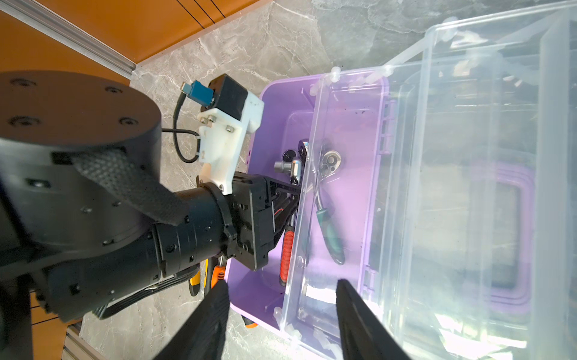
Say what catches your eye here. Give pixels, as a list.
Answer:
- clear lid (468, 124)

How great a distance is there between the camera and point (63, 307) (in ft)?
0.327

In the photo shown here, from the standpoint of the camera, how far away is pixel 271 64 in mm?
370

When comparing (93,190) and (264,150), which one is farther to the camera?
(264,150)

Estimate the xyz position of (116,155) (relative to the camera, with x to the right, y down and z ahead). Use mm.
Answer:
(-59, -6, 73)

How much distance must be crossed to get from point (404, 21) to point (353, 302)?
13.37 inches

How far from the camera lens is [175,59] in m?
0.529

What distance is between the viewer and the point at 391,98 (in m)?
0.197

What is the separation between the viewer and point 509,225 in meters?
0.192

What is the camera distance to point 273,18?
1.278 feet

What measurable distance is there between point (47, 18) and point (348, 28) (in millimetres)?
741

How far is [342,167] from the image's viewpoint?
27.4 cm

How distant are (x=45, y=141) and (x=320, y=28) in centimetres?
37.5

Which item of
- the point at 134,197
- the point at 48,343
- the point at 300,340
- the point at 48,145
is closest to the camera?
the point at 48,145

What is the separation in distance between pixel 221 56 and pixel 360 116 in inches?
13.26

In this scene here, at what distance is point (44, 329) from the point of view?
501 mm

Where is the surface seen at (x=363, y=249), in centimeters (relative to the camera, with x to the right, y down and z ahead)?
(7.3, 6.3, 18.1)

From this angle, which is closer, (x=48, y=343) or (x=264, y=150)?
(x=264, y=150)
